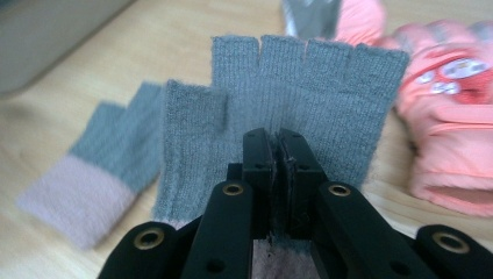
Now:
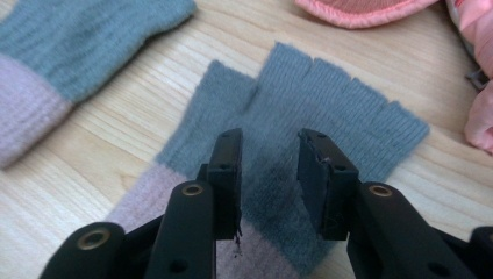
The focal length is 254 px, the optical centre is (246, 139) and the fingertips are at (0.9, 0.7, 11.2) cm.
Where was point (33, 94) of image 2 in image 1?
[113, 191]
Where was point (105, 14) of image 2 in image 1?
[152, 125]
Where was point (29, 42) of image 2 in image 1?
[103, 151]
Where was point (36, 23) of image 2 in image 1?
[105, 136]
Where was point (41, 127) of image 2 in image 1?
[119, 214]
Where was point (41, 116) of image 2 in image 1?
[119, 207]
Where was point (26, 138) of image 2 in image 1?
[110, 223]
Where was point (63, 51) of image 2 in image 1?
[129, 157]
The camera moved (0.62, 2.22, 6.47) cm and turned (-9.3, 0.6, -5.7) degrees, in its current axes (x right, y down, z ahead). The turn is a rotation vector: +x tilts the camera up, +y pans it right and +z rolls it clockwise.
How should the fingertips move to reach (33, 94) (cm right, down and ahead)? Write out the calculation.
In image 1: (113, 191)
Lens distortion: small
Corrected for the turn = (113, 191) rotated by (9.3, -0.6, 5.7) degrees = (109, 136)
Shift in x = 109 - 33 = 76 px
Pixels from centre = 109 - 246 = -137 px
Depth = (focal length · move right - pixels from centre · move ahead) / shift = (254 · 0.62 - (-137) · 6.47) / 76 = (157.48 - (-886.39)) / 76 = 1043.87 / 76 = 13.7 cm
Right of the camera = (x - centre x) · depth / focal length = (33 - 246) · 13.7 / 254 = -11.5 cm
Down from the camera = (y - centre y) · depth / focal length = (94 - 139) · 13.7 / 254 = -2.4 cm
From the fingertips = (right, down, depth) - fingertips = (-11.5, -2.4, 13.7) - (0.9, 0.7, 11.2) = (-12.4, -3.1, 2.5) cm
Between the fingers? no
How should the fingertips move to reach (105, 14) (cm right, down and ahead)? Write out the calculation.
In image 1: (152, 125)
Lens distortion: small
Corrected for the turn = (152, 125) rotated by (9.3, -0.6, 5.7) degrees = (151, 73)
Shift in y = 73 - 14 = 59 px
Pixels from centre = 73 - 139 = -66 px
Depth = (focal length · move down - pixels from centre · move ahead) / shift = (254 · 2.22 - (-66) · 6.47) / 59 = (563.88 - (-427.02)) / 59 = 990.9 / 59 = 16.8 cm
Right of the camera ≈ -9.4 cm
Down from the camera ≈ -8.4 cm
From the fingertips = (right, down, depth) - fingertips = (-9.4, -8.4, 16.8) - (0.9, 0.7, 11.2) = (-10.3, -9.1, 5.6) cm
Between the fingers? no
